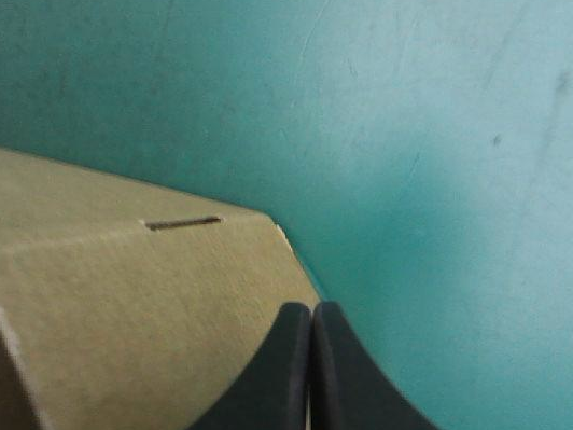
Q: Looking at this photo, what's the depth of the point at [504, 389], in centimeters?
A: 25.2 centimeters
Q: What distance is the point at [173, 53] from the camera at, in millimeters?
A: 275 millimeters
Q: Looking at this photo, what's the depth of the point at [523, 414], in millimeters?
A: 251 millimeters
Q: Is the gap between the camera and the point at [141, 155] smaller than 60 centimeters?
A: yes
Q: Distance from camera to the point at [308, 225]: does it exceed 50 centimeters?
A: no
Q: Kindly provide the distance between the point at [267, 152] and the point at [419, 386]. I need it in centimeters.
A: 13.7 centimeters
